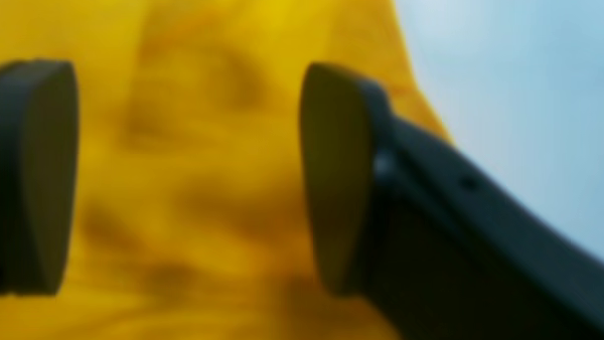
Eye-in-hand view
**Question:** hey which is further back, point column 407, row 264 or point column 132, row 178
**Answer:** point column 132, row 178

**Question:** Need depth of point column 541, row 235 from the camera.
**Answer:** 7.3 centimeters

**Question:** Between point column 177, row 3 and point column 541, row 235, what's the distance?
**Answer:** 12.2 centimeters

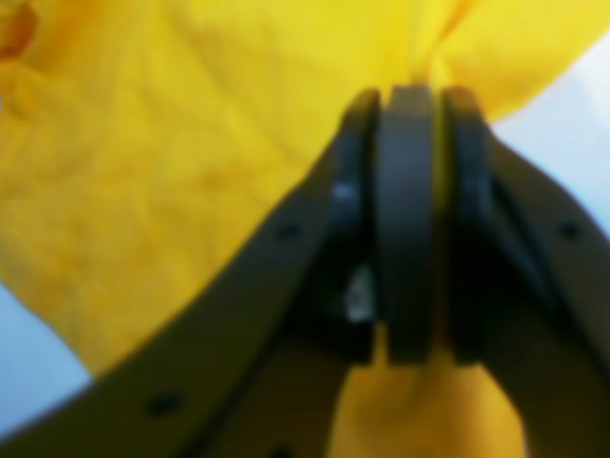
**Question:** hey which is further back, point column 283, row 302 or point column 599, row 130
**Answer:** point column 599, row 130

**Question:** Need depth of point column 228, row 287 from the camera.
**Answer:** 7.7 centimeters

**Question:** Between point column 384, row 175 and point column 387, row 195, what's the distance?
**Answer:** 0.3 centimeters

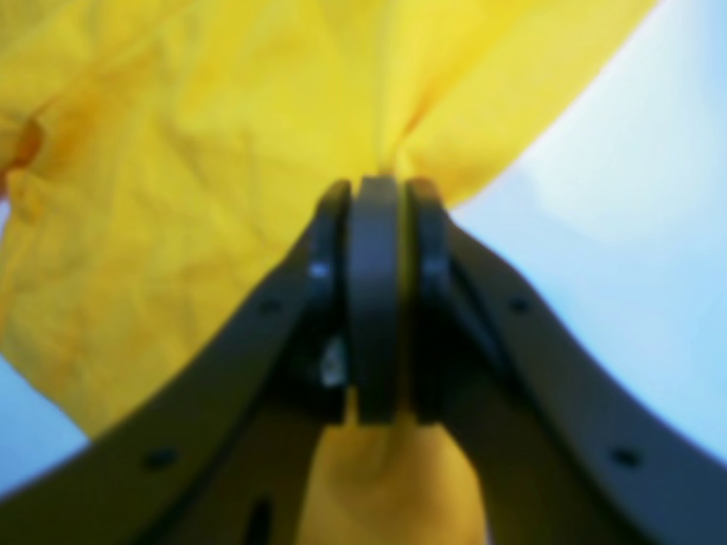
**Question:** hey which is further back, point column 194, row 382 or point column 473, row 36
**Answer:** point column 473, row 36

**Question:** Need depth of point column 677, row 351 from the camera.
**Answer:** 11.6 centimeters

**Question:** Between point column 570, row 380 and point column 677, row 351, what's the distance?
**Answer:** 6.3 centimeters

